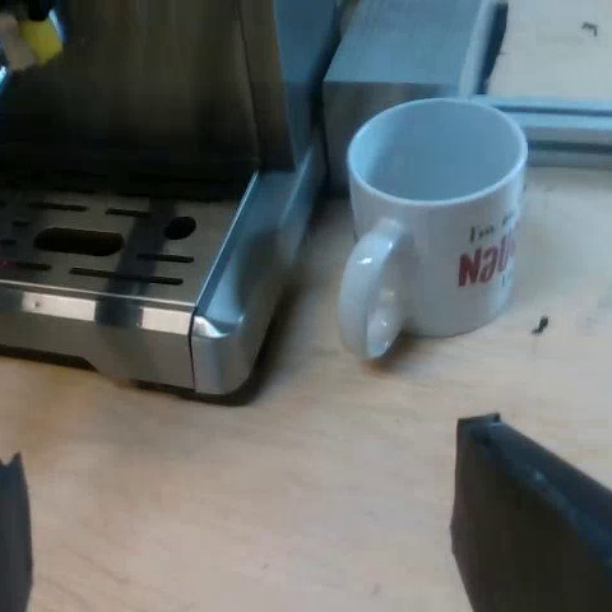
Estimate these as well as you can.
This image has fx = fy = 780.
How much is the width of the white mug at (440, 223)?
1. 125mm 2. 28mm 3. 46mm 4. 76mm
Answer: 4.
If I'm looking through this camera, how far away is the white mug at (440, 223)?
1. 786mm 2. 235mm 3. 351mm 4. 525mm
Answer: 3.
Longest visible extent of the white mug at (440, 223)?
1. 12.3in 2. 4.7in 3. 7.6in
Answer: 2.
